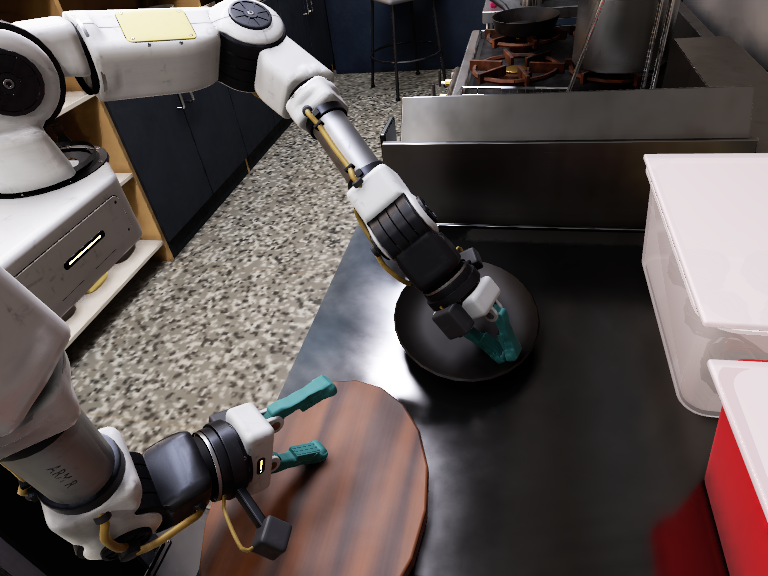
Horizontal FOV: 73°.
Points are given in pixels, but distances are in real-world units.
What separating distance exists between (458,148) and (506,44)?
1.005 metres

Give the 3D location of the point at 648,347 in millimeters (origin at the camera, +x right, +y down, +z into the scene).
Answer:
(329, 74, 646)

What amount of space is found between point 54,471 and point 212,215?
2531 millimetres

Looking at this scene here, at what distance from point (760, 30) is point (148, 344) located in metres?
2.028

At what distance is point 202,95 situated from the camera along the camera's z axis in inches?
98.75

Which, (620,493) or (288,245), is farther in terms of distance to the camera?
(288,245)

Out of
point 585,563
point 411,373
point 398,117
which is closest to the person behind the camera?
point 585,563

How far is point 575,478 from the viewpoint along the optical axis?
524 millimetres

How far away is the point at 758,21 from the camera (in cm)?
108.3

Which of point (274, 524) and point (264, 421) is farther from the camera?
point (264, 421)

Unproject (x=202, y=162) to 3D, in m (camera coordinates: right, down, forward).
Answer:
(-0.887, -0.614, 2.540)

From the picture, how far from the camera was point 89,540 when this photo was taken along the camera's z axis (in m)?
0.367

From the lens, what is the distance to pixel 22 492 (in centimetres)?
33.8

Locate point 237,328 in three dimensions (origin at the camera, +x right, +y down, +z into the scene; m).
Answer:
(-0.557, 0.154, 1.975)

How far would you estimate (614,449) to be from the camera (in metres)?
0.544

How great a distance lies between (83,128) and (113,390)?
1023mm

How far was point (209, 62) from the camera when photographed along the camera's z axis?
0.617 metres

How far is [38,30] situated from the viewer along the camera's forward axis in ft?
1.655

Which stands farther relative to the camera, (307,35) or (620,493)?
(307,35)

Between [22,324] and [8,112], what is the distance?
379mm

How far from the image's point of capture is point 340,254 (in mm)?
2283

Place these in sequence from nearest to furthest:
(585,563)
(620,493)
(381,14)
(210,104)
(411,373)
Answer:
(585,563) < (620,493) < (411,373) < (210,104) < (381,14)

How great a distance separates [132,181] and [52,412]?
6.995 ft
